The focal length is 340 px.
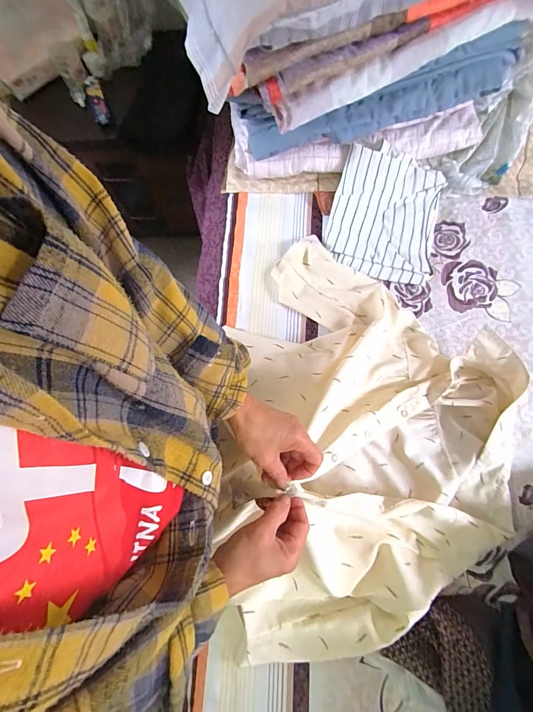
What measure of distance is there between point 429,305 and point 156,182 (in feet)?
3.055

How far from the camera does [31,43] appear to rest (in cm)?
95.3

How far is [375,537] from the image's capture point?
0.524 m

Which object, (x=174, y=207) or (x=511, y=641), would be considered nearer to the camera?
(x=511, y=641)

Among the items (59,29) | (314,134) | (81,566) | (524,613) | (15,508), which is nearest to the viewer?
(15,508)

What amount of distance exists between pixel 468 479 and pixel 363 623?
11.06 inches

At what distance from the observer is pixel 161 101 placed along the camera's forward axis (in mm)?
1015

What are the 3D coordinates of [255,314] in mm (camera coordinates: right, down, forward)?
(-22, -87, 708)

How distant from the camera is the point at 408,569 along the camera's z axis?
52.2 cm

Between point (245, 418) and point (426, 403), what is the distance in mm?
383

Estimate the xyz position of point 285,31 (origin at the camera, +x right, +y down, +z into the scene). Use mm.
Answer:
(27, -451, 468)

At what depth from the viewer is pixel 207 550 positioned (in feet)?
0.898

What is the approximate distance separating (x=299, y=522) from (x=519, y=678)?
441 millimetres

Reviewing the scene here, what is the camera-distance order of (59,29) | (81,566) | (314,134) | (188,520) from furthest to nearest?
(59,29)
(314,134)
(188,520)
(81,566)

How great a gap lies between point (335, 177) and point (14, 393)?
769mm

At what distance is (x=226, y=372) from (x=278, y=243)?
467mm

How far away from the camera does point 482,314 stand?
0.689 metres

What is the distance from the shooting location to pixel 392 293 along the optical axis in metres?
0.685

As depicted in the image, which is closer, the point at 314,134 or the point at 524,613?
the point at 524,613

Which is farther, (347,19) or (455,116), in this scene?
(455,116)

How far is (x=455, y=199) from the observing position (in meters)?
0.747

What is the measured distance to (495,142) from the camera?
0.738 m

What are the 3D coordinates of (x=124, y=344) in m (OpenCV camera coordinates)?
(-0.085, -0.007, 0.201)
